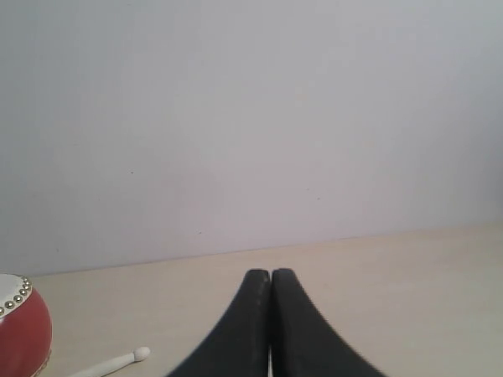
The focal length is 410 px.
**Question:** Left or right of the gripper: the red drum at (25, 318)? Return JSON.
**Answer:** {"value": "left"}

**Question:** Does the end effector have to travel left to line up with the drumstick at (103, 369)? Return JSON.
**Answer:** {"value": true}

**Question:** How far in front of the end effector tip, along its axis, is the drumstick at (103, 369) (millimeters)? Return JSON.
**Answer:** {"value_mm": 259}

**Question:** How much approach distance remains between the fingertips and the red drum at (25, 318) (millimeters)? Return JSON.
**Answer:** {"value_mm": 268}

